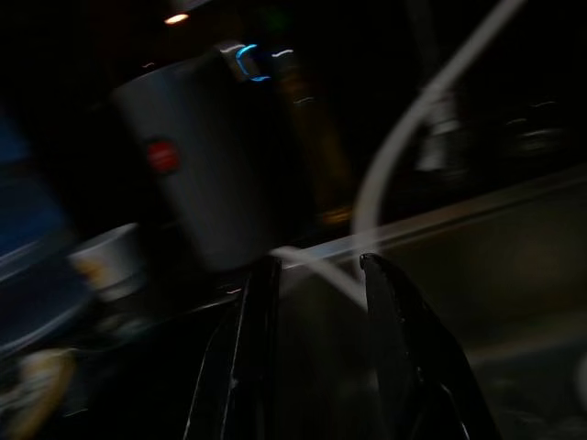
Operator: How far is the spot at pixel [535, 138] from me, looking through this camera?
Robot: 44.7 centimetres
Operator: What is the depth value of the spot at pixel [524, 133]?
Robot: 45.3 centimetres
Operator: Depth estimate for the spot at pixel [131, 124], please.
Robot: 41.1 centimetres
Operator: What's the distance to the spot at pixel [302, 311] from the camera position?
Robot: 39.4 centimetres
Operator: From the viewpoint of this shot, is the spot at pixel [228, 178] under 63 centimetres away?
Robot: Yes
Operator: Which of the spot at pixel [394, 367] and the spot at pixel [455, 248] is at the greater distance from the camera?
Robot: The spot at pixel [455, 248]
